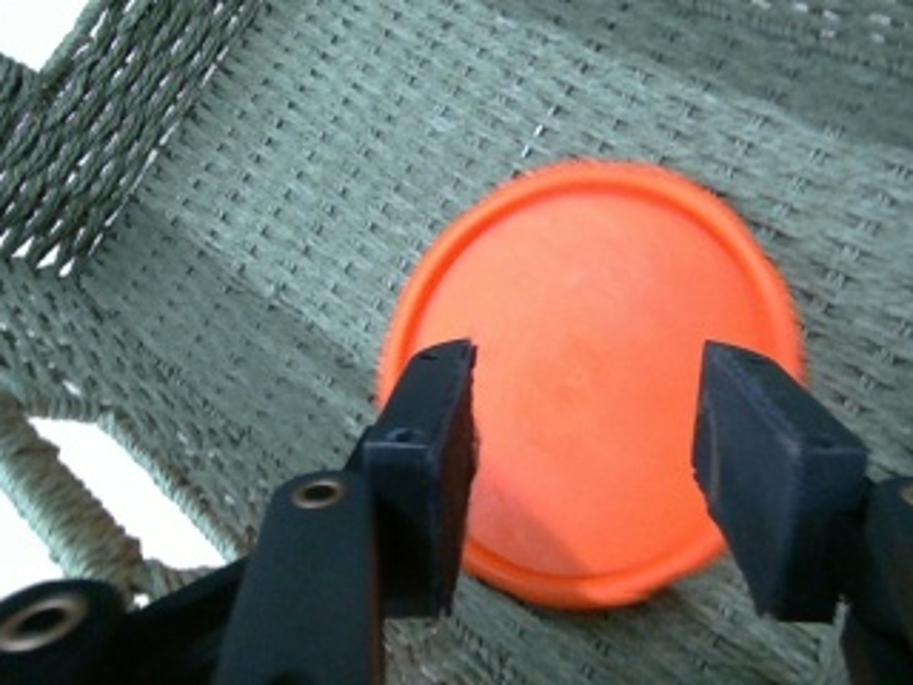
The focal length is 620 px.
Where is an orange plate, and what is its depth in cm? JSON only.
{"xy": [603, 269], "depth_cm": 21.9}
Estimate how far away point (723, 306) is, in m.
0.203
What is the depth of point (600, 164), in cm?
24.6
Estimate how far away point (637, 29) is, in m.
0.253
